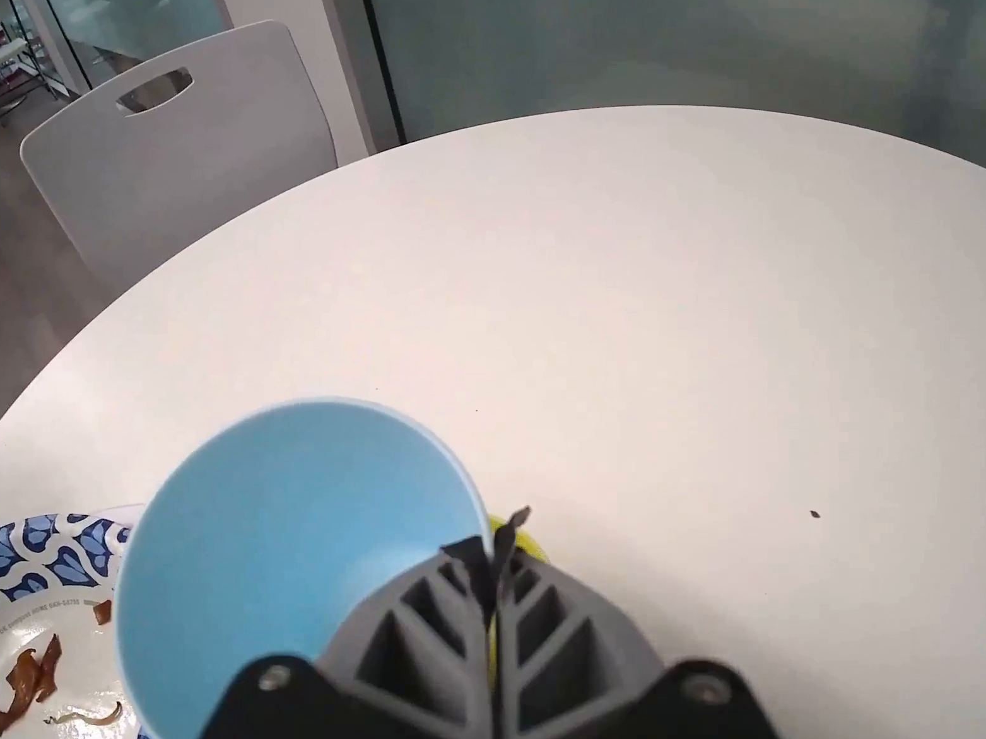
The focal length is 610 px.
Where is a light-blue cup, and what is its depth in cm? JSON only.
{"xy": [308, 503], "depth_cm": 16.8}
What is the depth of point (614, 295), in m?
0.417
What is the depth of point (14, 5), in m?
3.391
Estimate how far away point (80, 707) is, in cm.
25.6
